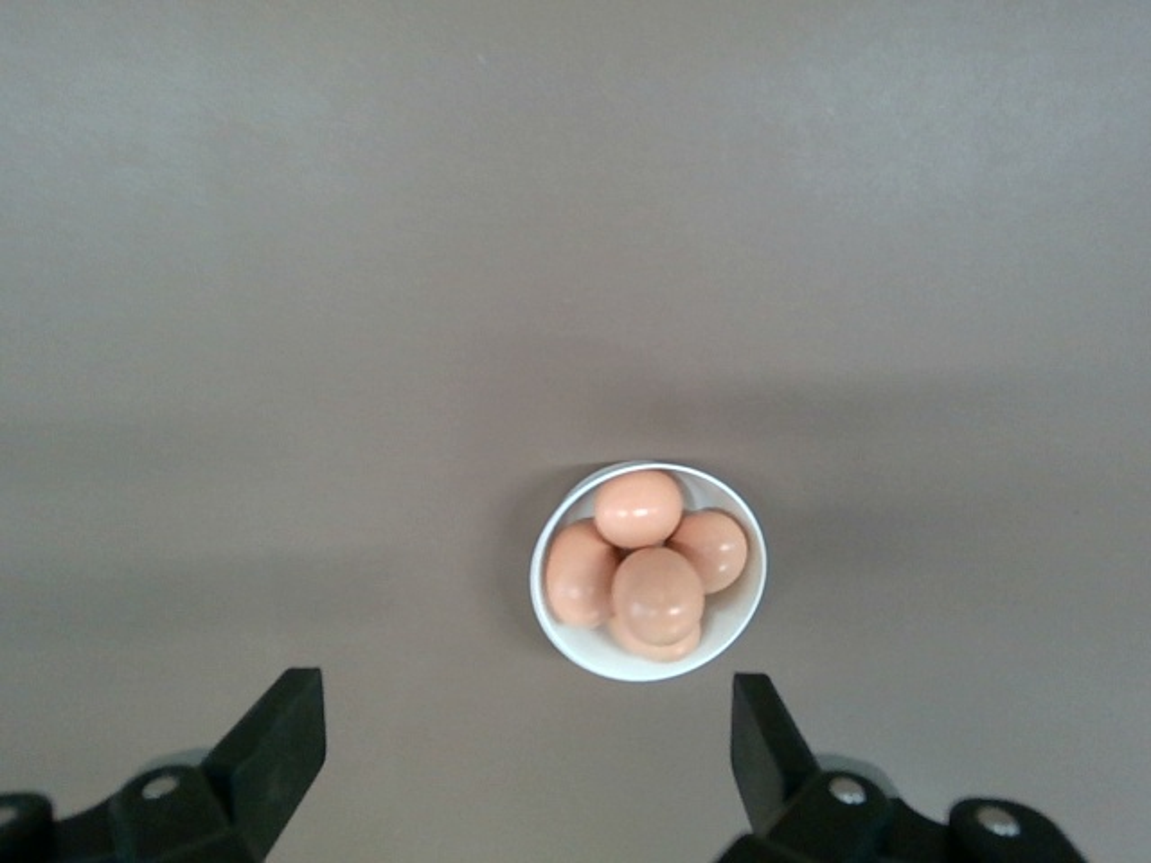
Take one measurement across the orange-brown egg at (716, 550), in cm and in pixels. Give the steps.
Physical span ≈ 3.9 cm
Edge pixels: (687, 515), (738, 576)
Apparent span = √((738 - 687)² + (576 - 515)²) = 80 px
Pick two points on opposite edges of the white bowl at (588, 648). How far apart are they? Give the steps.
Physical span ≈ 11.6 cm
Edge pixels: (598, 673), (699, 470)
Apparent span = √((699 - 598)² + (673 - 470)²) = 227 px
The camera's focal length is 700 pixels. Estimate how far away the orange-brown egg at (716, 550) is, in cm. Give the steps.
Depth = focal length × physical span / apparent span = 700 × 3.9 / 80 = 34.1 cm
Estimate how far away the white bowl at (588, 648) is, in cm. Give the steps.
Depth = focal length × physical span / apparent span = 700 × 11.6 / 227 = 35.8 cm
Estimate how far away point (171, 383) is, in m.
0.343
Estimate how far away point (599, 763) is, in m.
0.420
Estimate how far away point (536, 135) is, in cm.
33.0
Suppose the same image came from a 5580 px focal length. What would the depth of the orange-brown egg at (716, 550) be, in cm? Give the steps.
Depth = focal length × physical span / apparent span = 5580 × 3.9 / 80 = 272.0 cm
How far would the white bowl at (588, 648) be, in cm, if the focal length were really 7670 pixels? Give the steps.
Depth = focal length × physical span / apparent span = 7670 × 11.6 / 227 = 391.9 cm
